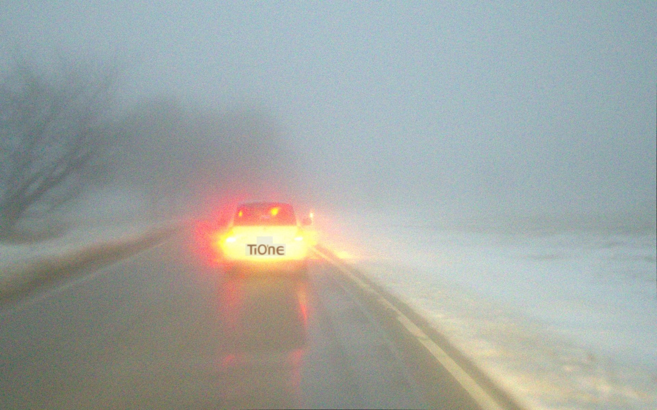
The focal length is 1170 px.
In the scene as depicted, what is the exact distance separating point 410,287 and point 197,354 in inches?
335

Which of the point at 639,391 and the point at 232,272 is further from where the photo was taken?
the point at 232,272

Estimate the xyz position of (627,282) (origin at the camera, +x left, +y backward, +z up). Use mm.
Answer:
(-5954, -23186, -1611)

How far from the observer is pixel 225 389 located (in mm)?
8981

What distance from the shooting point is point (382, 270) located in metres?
22.8

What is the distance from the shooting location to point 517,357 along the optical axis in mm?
10692

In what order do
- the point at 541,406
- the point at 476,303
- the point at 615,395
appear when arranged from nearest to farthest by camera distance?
the point at 541,406, the point at 615,395, the point at 476,303

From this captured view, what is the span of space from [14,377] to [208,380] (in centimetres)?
168

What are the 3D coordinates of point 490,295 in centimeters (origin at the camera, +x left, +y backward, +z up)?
(-261, -1866, -150)

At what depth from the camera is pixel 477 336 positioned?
12326 mm

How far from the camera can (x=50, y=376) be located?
9.87 m

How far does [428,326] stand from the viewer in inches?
508

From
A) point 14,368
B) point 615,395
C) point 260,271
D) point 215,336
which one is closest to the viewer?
point 615,395

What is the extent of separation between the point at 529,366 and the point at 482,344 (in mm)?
1197

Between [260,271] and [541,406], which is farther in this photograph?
[260,271]

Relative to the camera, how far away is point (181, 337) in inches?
492

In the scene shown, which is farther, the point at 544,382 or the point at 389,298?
the point at 389,298

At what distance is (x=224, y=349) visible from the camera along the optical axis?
37.6 feet

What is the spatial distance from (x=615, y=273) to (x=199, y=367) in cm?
1737

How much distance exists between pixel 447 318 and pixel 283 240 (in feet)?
25.0

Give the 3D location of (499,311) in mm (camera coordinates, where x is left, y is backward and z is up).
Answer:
(-2328, -15779, -1484)

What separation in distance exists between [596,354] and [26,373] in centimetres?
559

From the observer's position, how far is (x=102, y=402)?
8.49 m
